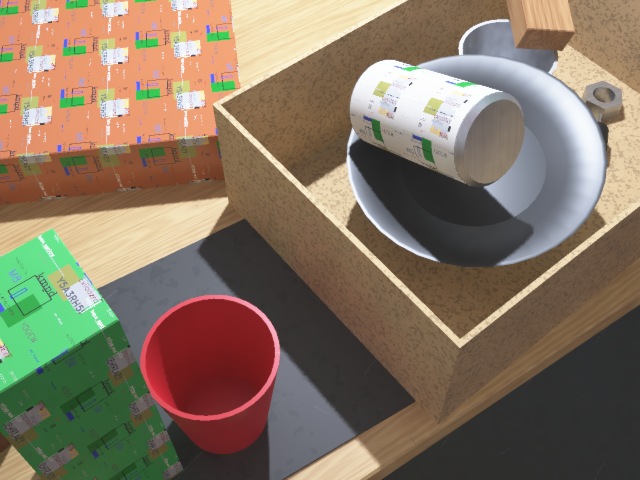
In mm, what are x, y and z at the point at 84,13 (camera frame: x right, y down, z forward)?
(-219, -211, 750)

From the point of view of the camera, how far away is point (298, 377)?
599mm

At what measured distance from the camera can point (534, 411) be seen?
5.159ft

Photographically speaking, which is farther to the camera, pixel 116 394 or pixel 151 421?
pixel 151 421

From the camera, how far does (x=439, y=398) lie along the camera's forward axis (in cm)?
55.0

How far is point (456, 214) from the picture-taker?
0.612m

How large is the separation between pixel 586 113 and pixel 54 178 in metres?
0.435

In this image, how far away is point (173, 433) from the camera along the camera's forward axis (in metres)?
0.575

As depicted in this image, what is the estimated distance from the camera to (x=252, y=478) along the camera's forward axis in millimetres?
556

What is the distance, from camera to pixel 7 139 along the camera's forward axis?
0.661 m

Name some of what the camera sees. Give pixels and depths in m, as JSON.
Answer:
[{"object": "plate", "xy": [502, 209], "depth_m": 0.610}, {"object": "can", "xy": [438, 121], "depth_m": 0.536}]

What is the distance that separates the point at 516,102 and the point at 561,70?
27.1 cm

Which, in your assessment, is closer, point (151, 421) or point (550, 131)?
point (151, 421)

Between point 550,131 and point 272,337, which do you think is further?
point 550,131

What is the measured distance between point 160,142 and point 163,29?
0.137m

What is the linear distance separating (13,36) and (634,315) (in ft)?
4.549

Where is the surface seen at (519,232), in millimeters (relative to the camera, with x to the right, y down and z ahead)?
(147, -6, 592)

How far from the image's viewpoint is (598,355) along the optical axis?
5.382 feet
